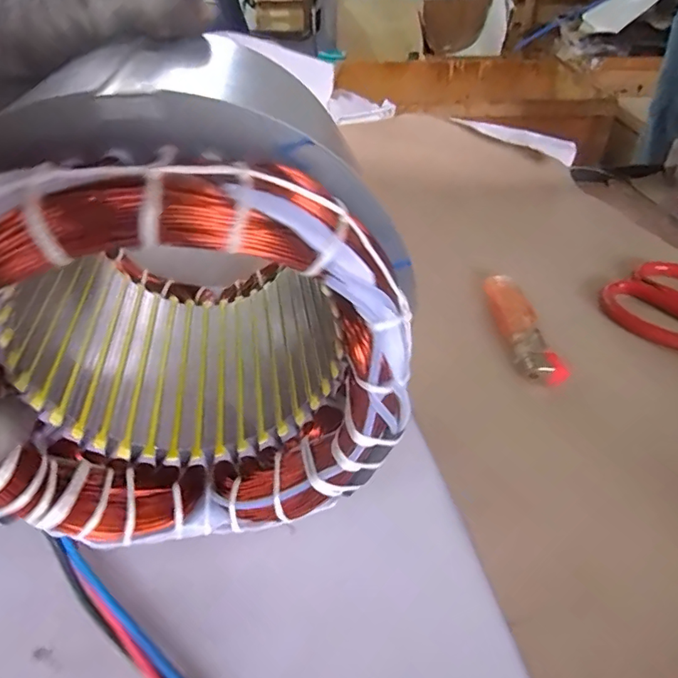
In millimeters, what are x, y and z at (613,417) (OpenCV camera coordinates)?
(136, 39, 245)

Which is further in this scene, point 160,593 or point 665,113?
point 665,113

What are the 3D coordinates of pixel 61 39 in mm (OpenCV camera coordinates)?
(-108, -117, 193)

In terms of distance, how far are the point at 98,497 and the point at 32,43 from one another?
0.582 ft

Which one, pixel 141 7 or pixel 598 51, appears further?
pixel 598 51

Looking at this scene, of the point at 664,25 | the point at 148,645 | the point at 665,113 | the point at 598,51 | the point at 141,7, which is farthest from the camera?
the point at 598,51

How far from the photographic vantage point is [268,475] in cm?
18.9

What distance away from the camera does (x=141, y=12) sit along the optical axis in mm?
185

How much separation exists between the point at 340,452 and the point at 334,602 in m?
0.061

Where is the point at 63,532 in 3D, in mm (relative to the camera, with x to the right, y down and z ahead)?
(-92, 65, 166)

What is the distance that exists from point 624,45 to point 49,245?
203.4 cm

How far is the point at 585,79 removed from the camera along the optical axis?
1.532 meters

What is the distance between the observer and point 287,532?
0.200 metres

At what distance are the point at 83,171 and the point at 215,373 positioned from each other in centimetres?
13.7

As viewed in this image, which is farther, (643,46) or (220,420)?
(643,46)

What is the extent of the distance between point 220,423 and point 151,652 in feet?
0.271

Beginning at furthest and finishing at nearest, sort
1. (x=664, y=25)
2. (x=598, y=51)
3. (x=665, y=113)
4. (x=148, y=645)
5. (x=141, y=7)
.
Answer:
(x=598, y=51), (x=664, y=25), (x=665, y=113), (x=141, y=7), (x=148, y=645)

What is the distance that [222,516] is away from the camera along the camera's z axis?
0.614 feet

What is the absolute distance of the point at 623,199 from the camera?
431 millimetres

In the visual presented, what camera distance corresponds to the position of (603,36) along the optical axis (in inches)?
65.27

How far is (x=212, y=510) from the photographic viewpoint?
0.618 feet

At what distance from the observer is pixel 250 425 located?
206 millimetres

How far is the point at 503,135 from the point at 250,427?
1.138 feet
